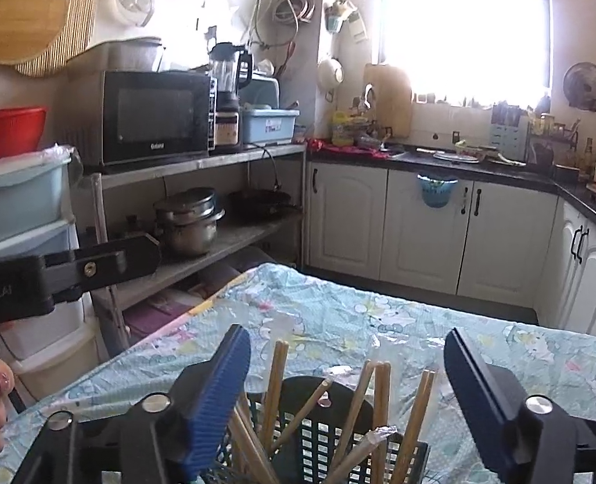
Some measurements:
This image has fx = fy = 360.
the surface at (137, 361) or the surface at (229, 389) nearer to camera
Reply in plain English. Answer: The surface at (229, 389) is nearer the lens.
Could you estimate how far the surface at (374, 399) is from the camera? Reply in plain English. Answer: Maybe 23.5 centimetres.
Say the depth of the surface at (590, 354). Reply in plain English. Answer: Roughly 43.6 centimetres from the viewpoint.
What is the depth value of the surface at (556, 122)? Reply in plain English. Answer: Estimated at 151.8 centimetres.
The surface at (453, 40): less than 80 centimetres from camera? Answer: No
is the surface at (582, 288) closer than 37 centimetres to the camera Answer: No
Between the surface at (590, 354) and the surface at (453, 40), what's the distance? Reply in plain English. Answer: Straight line: 206.9 centimetres.
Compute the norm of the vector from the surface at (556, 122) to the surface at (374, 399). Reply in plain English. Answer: My estimate is 202.9 centimetres.
